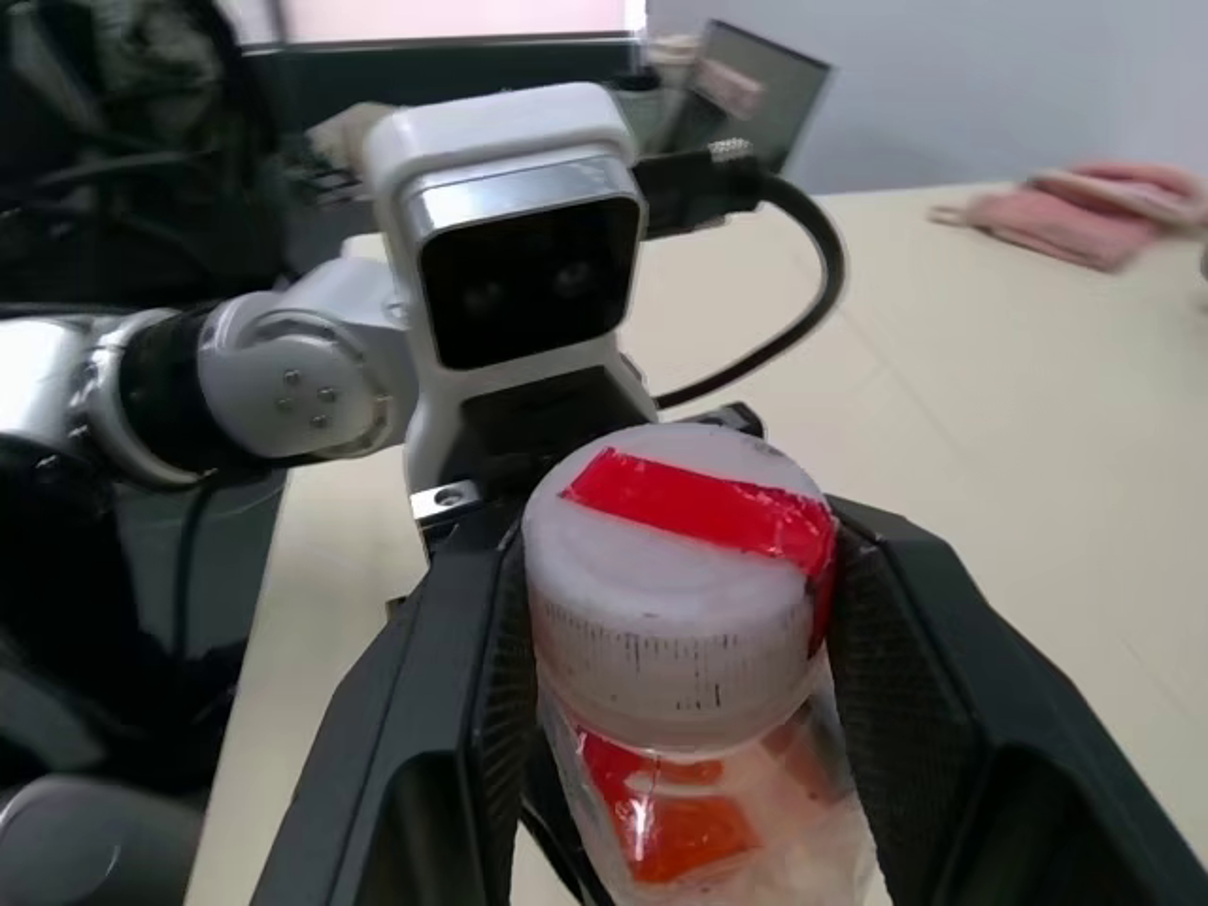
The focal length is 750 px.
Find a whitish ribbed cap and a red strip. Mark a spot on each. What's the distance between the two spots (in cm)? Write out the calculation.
Whitish ribbed cap: pixel (669, 637), depth ≈ 7.6 cm
Red strip: pixel (744, 518), depth ≈ 8.3 cm
Offset in the image plane ≈ 1.5 cm
Depth offset = 8.3 - 7.6 = 0.7 cm
Distance = √(offset in the image plane² + depth offset²) = √(1.5² + 0.7²) = 1.7 cm
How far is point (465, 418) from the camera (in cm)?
16.0
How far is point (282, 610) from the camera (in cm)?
35.1
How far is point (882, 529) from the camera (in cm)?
8.1
